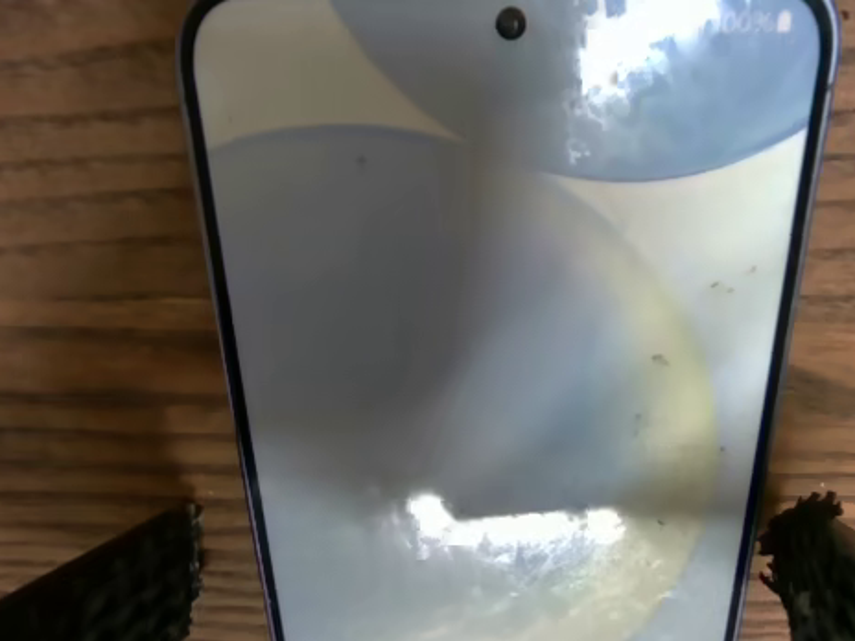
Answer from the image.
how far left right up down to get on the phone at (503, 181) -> Right: 5 mm / up: 56 mm
